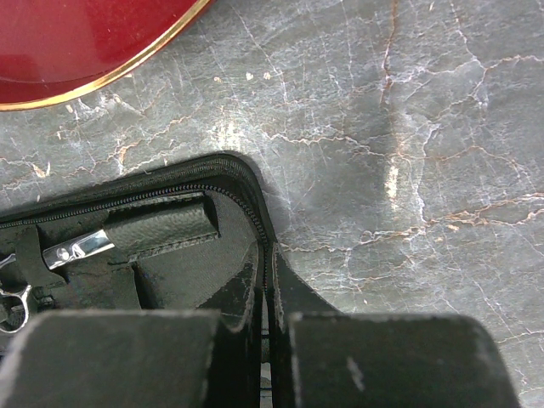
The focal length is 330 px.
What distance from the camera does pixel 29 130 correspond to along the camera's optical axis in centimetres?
16.5

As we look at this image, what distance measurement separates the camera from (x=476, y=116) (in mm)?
119

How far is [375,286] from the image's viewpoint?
0.151 metres

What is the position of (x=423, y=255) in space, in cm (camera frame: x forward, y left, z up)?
(14.1, -6.5, -2.2)

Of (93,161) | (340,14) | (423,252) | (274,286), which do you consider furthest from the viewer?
(93,161)

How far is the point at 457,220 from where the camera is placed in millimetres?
133

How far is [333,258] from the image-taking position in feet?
0.496

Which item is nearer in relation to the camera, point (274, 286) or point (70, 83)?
point (274, 286)

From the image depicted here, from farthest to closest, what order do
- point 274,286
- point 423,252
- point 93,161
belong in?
point 93,161 → point 423,252 → point 274,286

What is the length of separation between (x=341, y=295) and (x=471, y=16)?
12.0cm

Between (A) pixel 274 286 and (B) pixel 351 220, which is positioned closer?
(A) pixel 274 286

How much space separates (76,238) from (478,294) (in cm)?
19.2

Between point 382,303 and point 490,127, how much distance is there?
86 millimetres

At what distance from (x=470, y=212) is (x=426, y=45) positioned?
0.215 ft

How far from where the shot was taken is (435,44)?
0.376ft

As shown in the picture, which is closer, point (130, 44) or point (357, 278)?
point (130, 44)

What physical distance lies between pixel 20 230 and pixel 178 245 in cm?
9.2

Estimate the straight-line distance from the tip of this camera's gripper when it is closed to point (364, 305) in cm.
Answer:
5.3

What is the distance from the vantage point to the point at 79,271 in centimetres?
17.9

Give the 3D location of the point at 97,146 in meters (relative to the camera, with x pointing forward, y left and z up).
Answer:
(0.160, 0.084, 0.028)

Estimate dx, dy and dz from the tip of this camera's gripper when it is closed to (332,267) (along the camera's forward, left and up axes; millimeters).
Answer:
(4, -31, -8)

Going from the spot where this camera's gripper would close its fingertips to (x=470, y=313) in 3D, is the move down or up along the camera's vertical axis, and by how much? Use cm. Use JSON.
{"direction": "down", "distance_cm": 2.7}

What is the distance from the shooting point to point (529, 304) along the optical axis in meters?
0.138

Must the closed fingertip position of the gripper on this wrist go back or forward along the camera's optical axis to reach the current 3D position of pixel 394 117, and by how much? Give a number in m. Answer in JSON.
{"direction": "back", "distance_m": 0.023}

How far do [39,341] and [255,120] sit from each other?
117 mm

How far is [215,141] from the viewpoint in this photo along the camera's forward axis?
145 mm

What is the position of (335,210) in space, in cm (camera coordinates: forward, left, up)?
(14.3, -2.8, -0.2)
